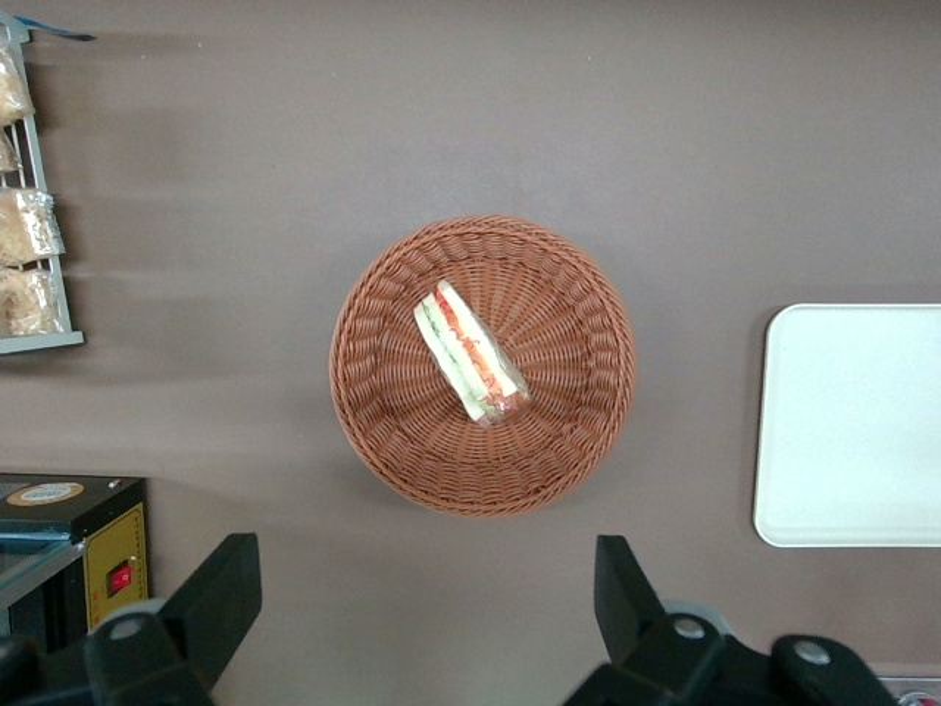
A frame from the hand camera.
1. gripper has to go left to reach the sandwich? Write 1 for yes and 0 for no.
0
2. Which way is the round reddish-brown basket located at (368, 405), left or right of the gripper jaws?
Left.
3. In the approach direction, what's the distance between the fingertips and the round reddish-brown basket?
16in.
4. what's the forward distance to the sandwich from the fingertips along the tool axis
13in.
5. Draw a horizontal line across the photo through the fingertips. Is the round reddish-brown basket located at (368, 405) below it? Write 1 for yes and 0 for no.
0.
